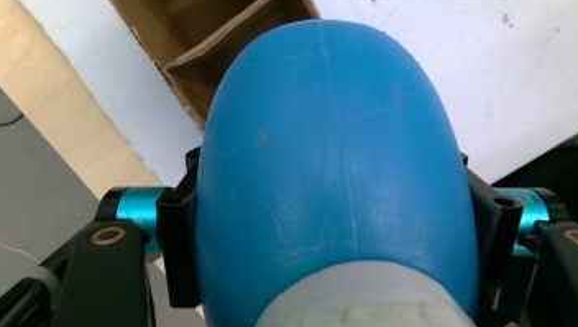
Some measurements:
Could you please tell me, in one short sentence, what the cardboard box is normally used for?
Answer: It is normally used for storing or carrying things.
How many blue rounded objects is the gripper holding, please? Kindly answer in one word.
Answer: One
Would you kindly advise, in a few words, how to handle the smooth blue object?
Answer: Grip its sides firmly but gently.
dist pixel (250, 163) to the bottle at (337, 184)? Measure in centimeters.
Answer: I get 1.9 cm.
